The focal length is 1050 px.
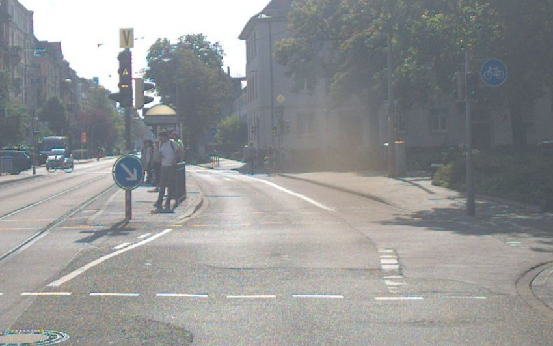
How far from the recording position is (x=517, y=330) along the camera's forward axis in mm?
8856

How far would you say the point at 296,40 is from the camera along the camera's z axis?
237 ft

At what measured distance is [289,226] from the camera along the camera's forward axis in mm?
20038

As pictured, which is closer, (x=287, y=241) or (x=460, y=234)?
(x=287, y=241)

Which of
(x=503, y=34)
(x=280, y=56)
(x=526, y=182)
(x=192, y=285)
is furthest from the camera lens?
(x=280, y=56)

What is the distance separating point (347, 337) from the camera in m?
8.32

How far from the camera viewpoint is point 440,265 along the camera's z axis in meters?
13.6

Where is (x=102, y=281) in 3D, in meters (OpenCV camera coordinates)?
(-1.96, 1.16, 11.73)

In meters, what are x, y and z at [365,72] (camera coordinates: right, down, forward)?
(4.84, -5.19, 57.30)

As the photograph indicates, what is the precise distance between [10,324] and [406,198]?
21199mm

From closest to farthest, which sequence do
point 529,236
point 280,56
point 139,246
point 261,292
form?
point 261,292 < point 139,246 < point 529,236 < point 280,56

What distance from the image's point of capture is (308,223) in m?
21.0

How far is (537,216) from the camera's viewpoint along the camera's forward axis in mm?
21791

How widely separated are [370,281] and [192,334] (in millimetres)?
3905

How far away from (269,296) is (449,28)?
18.5 metres

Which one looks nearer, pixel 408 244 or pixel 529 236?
pixel 408 244

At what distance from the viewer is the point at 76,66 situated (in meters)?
20.9

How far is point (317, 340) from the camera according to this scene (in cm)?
821

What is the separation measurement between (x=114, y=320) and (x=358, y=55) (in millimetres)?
47710

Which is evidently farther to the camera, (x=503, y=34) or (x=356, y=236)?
(x=503, y=34)

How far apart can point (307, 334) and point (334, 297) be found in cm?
181

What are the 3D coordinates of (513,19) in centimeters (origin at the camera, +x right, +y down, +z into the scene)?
(600, -371, 2689)

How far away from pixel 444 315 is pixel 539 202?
15.8m
